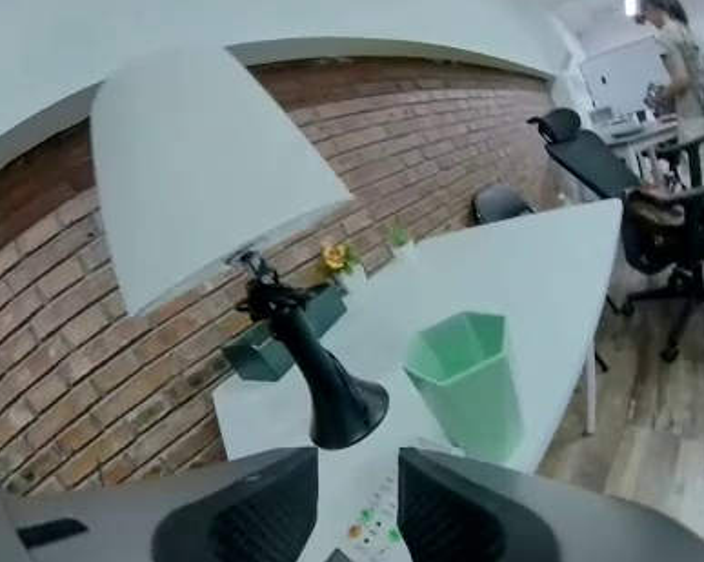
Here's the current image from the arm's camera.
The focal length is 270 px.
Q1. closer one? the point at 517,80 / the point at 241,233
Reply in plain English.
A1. The nearer to the camera, of the point at 517,80 and the point at 241,233, is the point at 241,233.

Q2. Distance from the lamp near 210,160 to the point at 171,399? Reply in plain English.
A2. The 3D distance between the point at 171,399 and the lamp near 210,160 comes to 602 millimeters.

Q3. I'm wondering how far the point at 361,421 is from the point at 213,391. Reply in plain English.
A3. A string stretched from the point at 213,391 to the point at 361,421 would measure 468 millimeters.

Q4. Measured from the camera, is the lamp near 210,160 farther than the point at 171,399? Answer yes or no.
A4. No.

